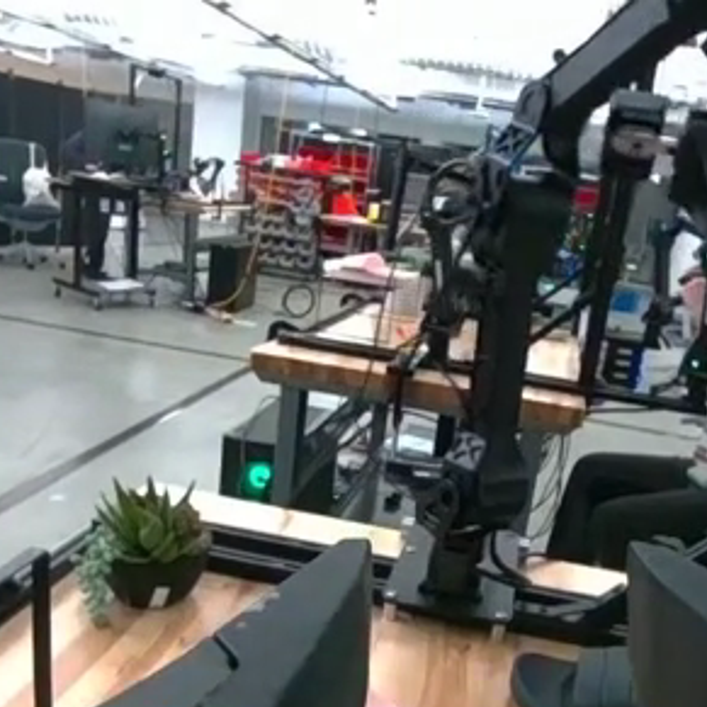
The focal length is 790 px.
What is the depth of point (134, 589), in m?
0.72
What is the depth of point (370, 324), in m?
2.35
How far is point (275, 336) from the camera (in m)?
2.09
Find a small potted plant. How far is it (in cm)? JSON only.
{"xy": [146, 550], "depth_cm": 70.4}
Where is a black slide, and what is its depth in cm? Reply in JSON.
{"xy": [577, 703], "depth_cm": 63.6}
